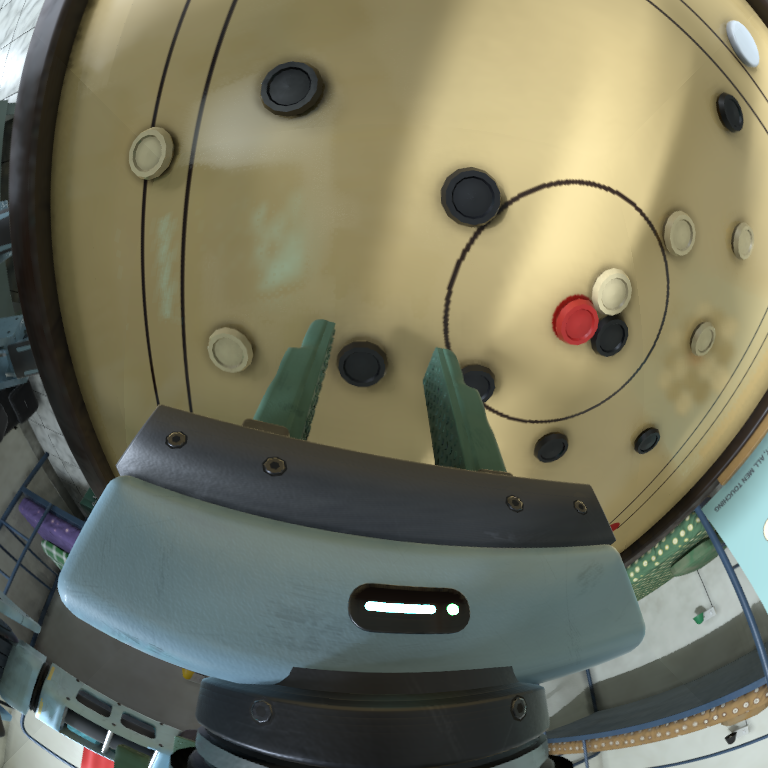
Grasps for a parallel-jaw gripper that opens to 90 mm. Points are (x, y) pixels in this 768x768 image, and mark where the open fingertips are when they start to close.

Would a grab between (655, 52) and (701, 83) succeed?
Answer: No

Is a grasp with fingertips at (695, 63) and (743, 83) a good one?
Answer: No

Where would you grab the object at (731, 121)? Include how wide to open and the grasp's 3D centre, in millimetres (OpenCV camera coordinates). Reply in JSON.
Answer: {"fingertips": [[717, 78], [734, 146]], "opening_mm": 53, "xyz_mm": [237, -188, 77]}

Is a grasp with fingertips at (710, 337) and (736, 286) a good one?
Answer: No

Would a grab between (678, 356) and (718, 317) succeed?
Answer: Yes

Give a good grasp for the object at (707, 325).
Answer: [[685, 363], [714, 310]]

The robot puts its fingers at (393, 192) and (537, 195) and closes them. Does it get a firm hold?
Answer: Yes

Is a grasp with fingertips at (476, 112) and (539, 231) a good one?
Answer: No

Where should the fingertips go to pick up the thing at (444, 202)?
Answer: [[459, 245], [476, 147]]

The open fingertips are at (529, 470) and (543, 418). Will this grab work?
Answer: No

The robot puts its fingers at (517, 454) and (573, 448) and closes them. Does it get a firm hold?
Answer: Yes

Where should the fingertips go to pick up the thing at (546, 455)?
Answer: [[521, 459], [577, 428]]

